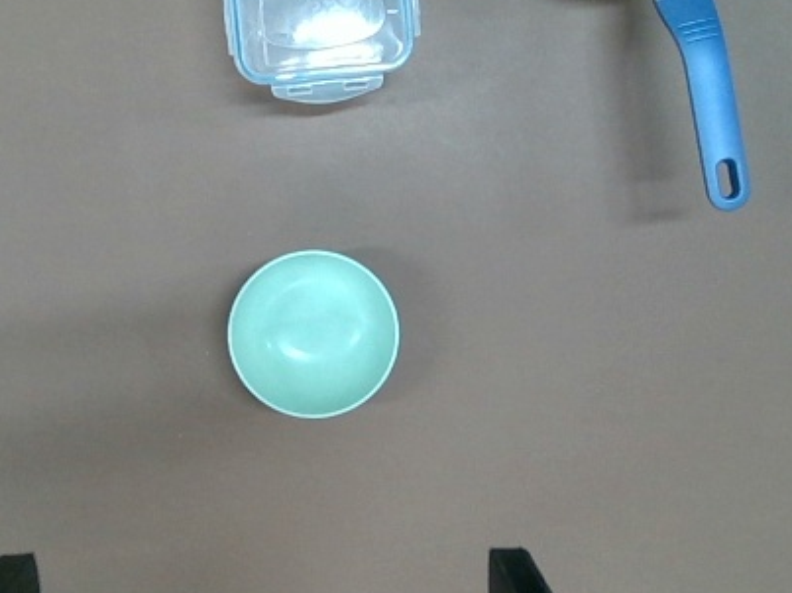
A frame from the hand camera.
Would tapping the blue handle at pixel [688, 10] from the right move it closer to the middle of the image?
Answer: yes
If this photo were printed mirror-reversed across a two-page spread, which page would the blue handle be on, left or right?
Answer: left
